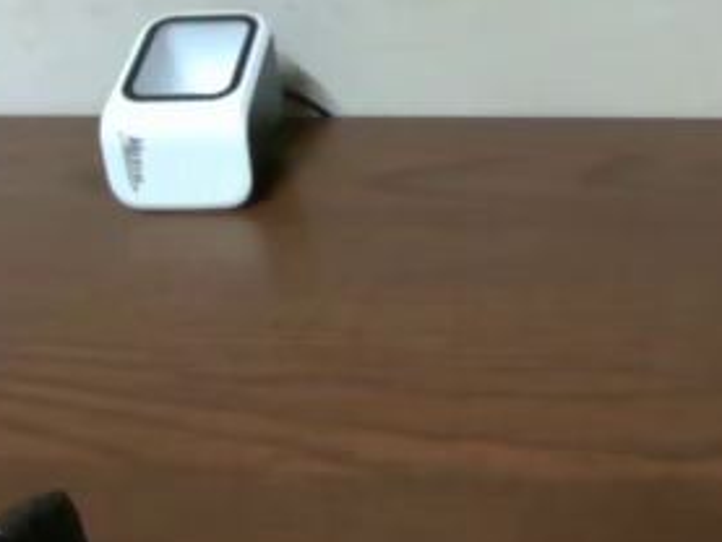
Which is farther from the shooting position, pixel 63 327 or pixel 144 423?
pixel 63 327

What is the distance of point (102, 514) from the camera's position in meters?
0.331

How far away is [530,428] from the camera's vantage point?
335 millimetres

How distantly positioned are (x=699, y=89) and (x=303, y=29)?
0.281 m

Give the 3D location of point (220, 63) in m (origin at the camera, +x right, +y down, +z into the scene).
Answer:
(-0.083, -0.126, 0.532)

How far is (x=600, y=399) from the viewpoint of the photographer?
34.3 cm

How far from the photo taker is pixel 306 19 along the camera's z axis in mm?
599

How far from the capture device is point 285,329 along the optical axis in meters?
0.415

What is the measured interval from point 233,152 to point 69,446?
19.7cm

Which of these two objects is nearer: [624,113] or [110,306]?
[110,306]

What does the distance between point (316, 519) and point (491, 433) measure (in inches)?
2.97

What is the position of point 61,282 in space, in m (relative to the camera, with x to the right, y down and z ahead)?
(-0.154, 0.006, 0.476)

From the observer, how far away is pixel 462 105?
0.606 metres

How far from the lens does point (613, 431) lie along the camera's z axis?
32.6 centimetres

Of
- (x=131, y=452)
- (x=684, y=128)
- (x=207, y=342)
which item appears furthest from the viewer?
(x=684, y=128)

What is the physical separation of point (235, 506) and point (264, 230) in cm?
20.8

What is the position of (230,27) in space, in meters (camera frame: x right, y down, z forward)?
(-0.080, -0.154, 0.550)

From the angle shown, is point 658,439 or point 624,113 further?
point 624,113

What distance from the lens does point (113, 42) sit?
64.7cm

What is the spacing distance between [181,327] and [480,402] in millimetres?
158

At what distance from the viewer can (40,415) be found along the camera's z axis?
15.17 inches

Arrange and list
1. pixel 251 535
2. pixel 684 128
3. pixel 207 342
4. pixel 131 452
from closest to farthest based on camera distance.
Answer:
pixel 251 535 < pixel 131 452 < pixel 207 342 < pixel 684 128

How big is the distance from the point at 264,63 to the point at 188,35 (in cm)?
5.9
